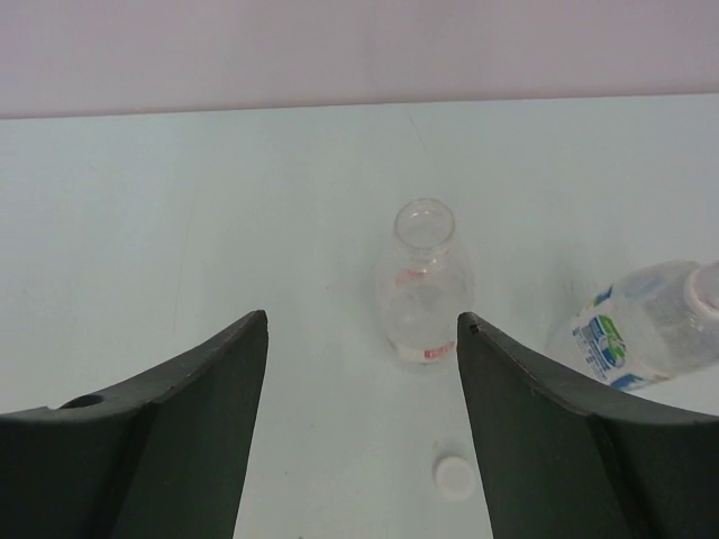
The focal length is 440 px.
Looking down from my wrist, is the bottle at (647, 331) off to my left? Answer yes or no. no
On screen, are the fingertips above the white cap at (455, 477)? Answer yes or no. Yes.
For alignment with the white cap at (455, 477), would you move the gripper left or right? Looks like right.
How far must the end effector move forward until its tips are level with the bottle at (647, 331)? I'd say 0.053 m.
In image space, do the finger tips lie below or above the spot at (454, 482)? In the image, the finger tips are above the spot at (454, 482).
